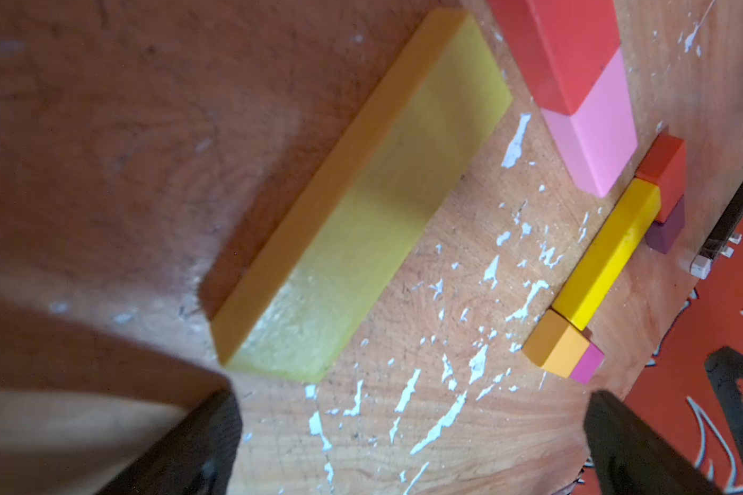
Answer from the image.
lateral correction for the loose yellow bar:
left
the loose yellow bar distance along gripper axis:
1 centimetre
